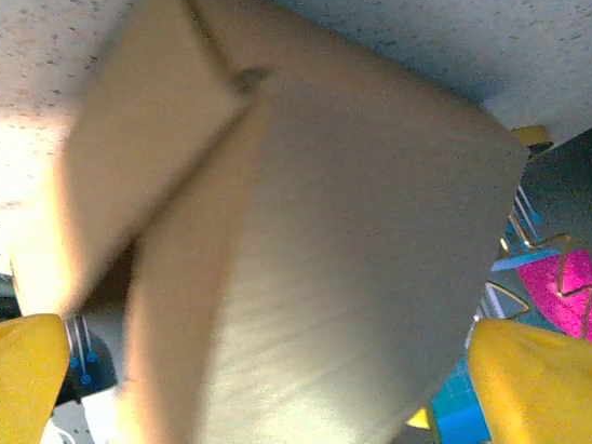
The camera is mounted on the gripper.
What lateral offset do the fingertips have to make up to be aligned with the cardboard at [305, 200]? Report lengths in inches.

Right 0.4 in.

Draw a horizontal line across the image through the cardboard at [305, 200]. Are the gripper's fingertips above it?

No.

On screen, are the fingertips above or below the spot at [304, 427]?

Above.

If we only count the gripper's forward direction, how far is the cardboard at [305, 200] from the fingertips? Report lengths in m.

0.039 m.

